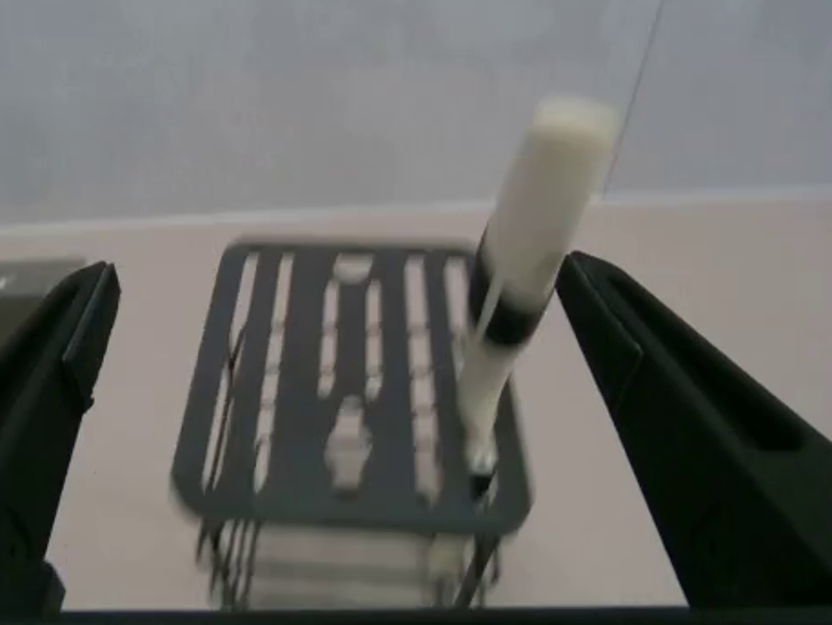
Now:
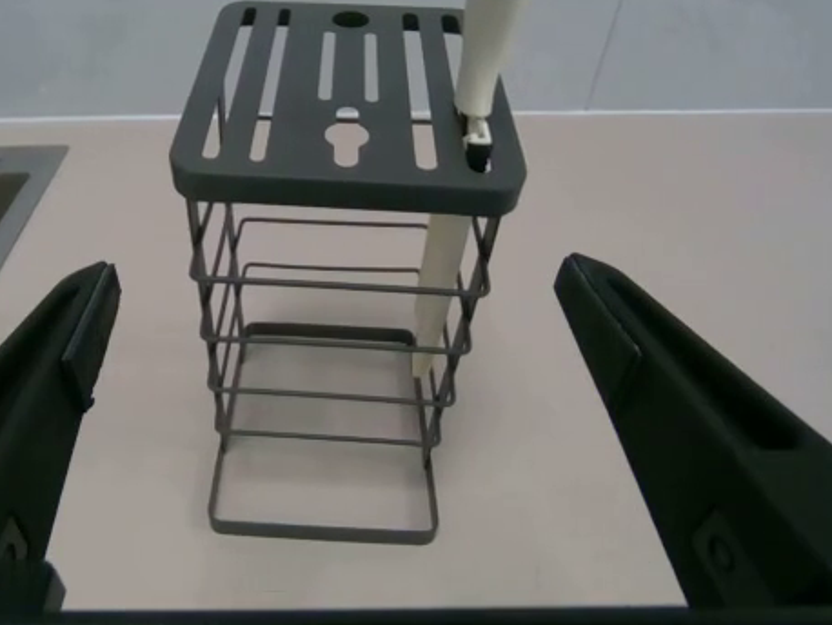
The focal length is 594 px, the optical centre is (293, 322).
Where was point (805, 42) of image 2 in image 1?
[825, 127]
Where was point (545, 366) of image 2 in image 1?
[563, 525]
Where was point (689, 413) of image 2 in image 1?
on the gripper
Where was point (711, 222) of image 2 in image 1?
[733, 338]
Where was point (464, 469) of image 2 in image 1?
out of view
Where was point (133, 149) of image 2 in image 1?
[149, 261]
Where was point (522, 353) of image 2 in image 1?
[539, 509]
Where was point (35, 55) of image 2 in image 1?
[54, 169]
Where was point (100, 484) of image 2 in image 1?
out of view
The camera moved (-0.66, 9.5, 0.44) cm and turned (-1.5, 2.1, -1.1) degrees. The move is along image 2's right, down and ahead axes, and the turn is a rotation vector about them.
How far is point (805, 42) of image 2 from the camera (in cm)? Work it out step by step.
Same point in image 1: (825, 127)
Lens distortion: too large to triangulate
Depth ≈ 66.9 cm
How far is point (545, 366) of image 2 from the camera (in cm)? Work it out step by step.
Same point in image 1: (563, 525)
Lens distortion: small
Corrected for the turn = (563, 525) rotated by (1.5, -2.1, 1.1) degrees = (531, 510)
Shift in y = 510 - 366 = 144 px
Pixels from centre = 510 - 322 = 188 px
Depth = (focal length * move down - pixels from centre * move ahead) / shift = (594 * 9.5 - 188 * 0.44) / 144 = (5643 - 82.72) / 144 = 5560.28 / 144 = 38.6 cm
